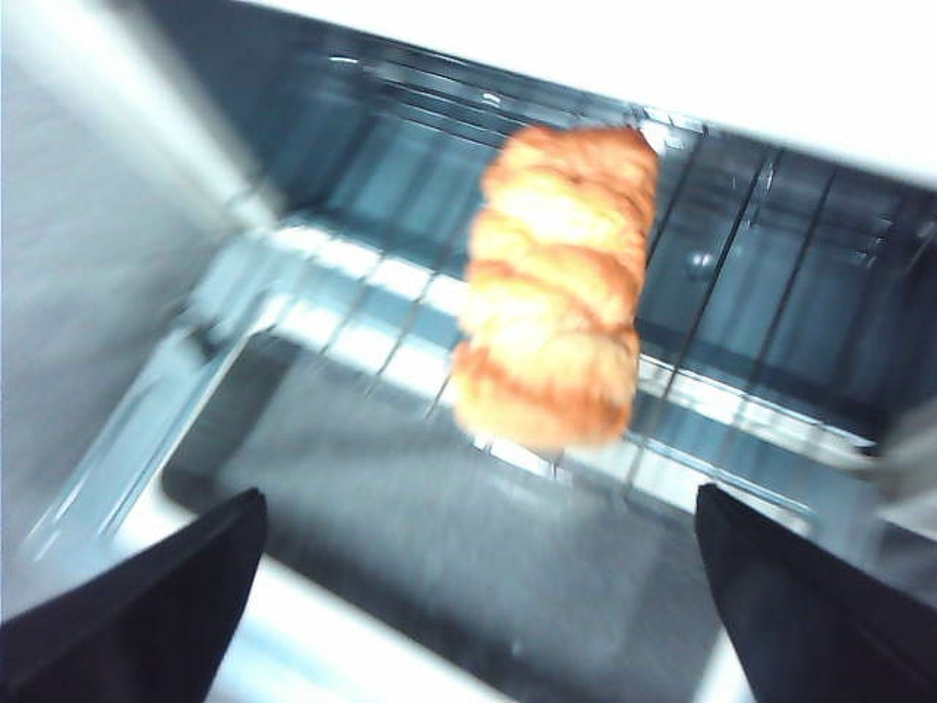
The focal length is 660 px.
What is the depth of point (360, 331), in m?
0.320
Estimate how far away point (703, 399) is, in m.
0.257
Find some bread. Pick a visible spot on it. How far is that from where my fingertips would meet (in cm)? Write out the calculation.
Where the fingertips would meet: at (485, 508), depth ≈ 12.3 cm
Bread: at (545, 369), depth ≈ 18.0 cm
Forward = object depth − fingertip depth = 18.0 − 12.3 = 5.7 cm
Right of the fingertips ≈ 1.7 cm
Down from the fingertips ≈ -2.4 cm
Straight-line distance = √(forward² + right² + down²) = √(5.7² + 1.7² + (-2.4)²) = 6.4 cm
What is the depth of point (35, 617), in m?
0.079
